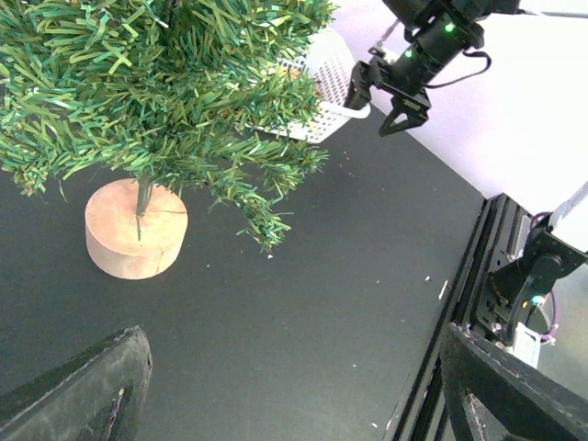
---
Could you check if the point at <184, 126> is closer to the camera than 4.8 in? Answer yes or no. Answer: no
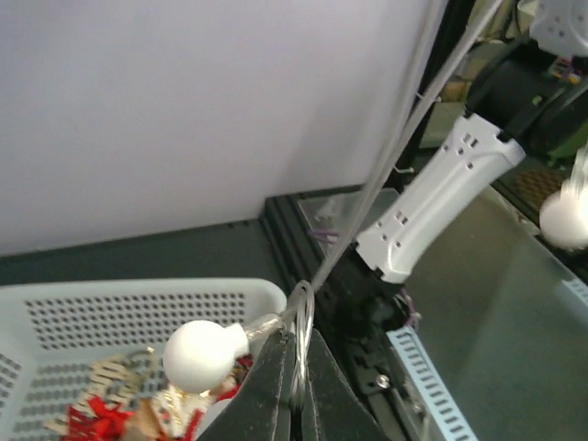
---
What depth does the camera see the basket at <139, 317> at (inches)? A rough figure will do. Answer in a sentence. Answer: The camera depth at the basket at <139, 317> is 17 in.
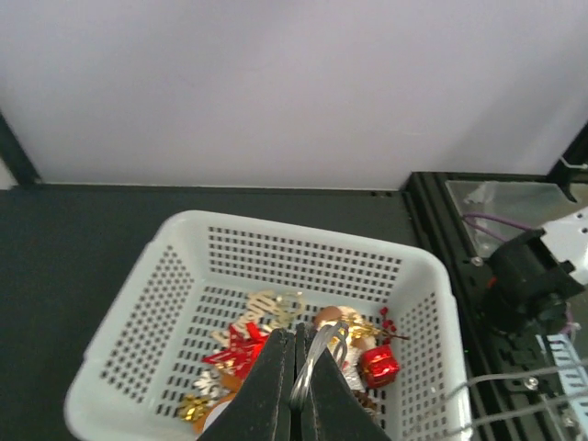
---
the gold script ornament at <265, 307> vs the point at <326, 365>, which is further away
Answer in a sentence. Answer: Ranking the gold script ornament at <265, 307> and the point at <326, 365> by depth, the farther comes out as the gold script ornament at <265, 307>.
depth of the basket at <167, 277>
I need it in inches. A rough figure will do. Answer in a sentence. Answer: The camera is separated from the basket at <167, 277> by 17 in.
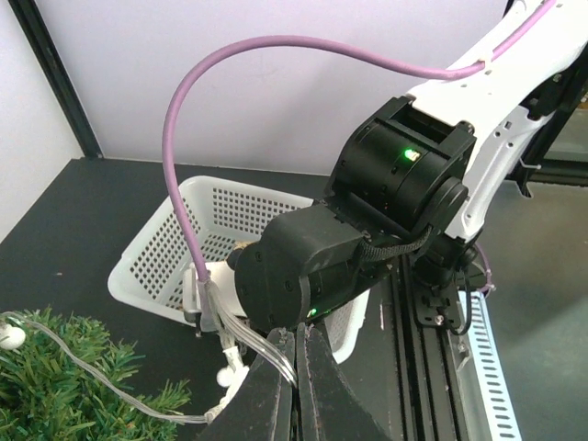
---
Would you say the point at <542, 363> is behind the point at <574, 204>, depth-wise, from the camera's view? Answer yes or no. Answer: no
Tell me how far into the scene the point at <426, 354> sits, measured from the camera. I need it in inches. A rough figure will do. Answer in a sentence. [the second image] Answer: The camera sees the point at <426, 354> at a depth of 20 in.
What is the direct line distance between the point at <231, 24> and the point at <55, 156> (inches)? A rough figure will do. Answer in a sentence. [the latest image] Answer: Taking depth into account, the point at <231, 24> and the point at <55, 156> are 19 in apart.
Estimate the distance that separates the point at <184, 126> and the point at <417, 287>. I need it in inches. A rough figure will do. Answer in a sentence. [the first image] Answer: The distance of the point at <184, 126> from the point at <417, 287> is about 16 in.
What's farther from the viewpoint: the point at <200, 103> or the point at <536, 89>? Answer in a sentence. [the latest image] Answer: Between the point at <200, 103> and the point at <536, 89>, the one lying at greater depth is the point at <200, 103>.
